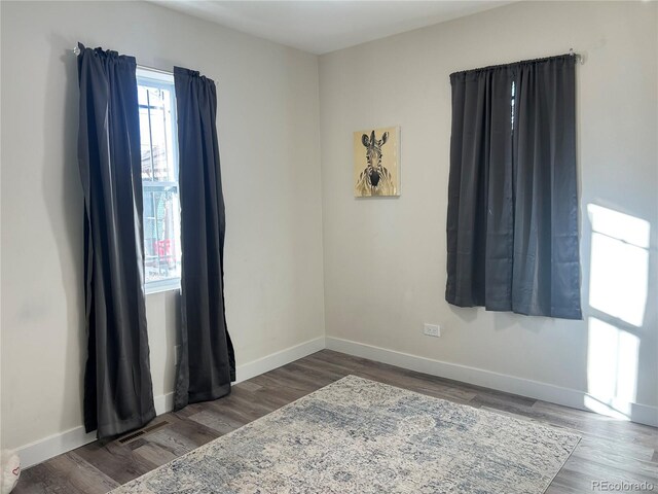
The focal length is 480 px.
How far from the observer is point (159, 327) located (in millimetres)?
3223

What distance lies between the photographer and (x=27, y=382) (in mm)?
2592

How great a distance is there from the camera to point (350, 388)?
3551mm

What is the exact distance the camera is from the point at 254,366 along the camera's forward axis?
387 centimetres

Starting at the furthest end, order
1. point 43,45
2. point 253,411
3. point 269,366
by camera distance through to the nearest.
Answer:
point 269,366, point 253,411, point 43,45

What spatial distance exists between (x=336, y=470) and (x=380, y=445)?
14.0 inches

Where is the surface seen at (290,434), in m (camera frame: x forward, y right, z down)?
(2.86, -0.23, 1.11)

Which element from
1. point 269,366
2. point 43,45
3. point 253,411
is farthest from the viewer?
point 269,366

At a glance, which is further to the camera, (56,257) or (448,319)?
(448,319)

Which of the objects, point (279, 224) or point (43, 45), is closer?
point (43, 45)

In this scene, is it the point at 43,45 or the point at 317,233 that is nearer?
the point at 43,45

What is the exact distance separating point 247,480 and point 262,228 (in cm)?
201

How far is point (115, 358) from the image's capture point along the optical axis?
2.86 m

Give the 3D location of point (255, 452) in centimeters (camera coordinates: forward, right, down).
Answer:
(267, -41, 113)

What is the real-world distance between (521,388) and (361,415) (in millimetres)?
1184

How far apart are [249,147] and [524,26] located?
2.11 metres

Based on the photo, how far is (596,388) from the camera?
309cm

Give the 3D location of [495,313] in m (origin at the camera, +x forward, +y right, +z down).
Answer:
(3.49, 1.20, 0.48)

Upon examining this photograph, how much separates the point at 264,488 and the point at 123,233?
164 cm

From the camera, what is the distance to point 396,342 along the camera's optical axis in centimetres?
407

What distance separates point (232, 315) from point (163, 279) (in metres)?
0.64

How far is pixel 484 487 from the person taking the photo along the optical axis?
2293mm

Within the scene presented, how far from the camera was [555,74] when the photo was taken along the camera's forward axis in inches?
120
